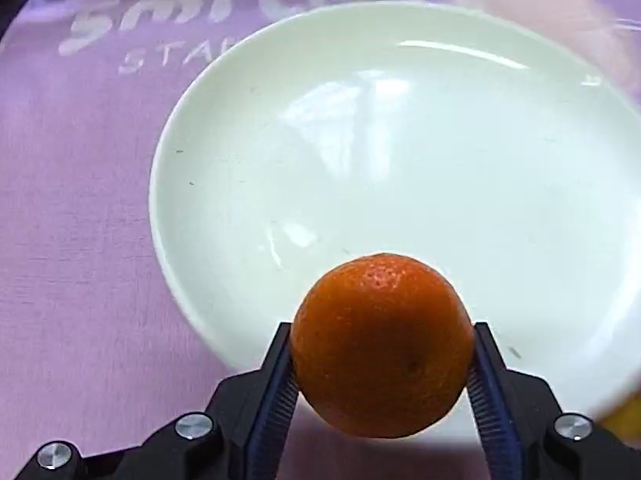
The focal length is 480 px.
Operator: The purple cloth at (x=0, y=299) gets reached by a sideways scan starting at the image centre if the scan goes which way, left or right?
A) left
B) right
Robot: A
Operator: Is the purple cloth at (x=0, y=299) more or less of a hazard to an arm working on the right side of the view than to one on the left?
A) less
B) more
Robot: A
